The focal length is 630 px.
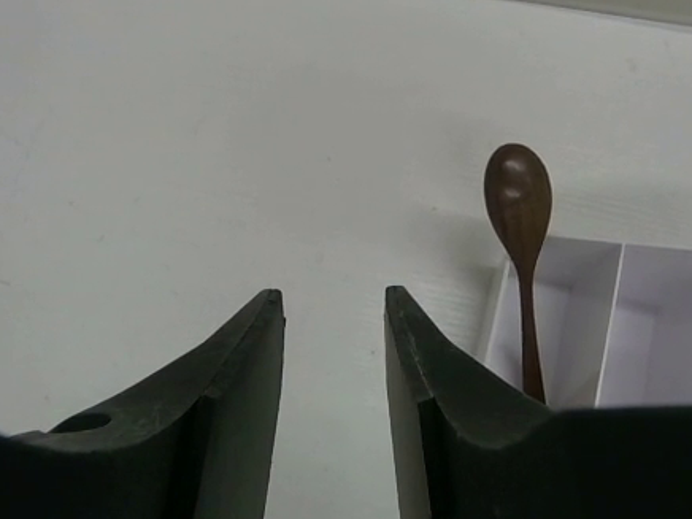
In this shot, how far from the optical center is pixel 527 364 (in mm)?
329

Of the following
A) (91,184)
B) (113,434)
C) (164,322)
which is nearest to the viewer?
(113,434)

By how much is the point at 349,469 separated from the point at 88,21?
361 millimetres

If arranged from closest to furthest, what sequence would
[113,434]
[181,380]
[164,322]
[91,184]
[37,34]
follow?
[113,434]
[181,380]
[164,322]
[91,184]
[37,34]

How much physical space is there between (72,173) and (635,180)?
14.47 inches

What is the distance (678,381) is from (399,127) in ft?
0.724

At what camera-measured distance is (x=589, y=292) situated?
32.8 cm

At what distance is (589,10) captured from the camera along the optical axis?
0.434m

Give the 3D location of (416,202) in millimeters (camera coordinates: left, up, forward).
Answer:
(-45, 36, 395)

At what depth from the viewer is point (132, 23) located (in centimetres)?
44.7

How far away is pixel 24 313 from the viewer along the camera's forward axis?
15.64 inches

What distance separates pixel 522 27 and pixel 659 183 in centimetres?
13.9

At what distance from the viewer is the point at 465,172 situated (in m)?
0.398

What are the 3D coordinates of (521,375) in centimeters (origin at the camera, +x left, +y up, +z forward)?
(-9.8, -6.4, 35.3)

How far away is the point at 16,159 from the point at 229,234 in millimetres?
162

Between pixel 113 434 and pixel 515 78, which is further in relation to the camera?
pixel 515 78

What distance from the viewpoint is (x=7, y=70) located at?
17.50 inches

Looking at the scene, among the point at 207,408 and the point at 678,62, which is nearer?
the point at 207,408

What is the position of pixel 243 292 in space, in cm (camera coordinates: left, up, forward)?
(6.3, -2.0, 38.9)

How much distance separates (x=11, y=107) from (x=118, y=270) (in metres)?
0.151

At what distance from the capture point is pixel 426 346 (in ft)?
0.341

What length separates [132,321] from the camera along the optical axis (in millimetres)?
391

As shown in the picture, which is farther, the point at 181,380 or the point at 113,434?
the point at 181,380
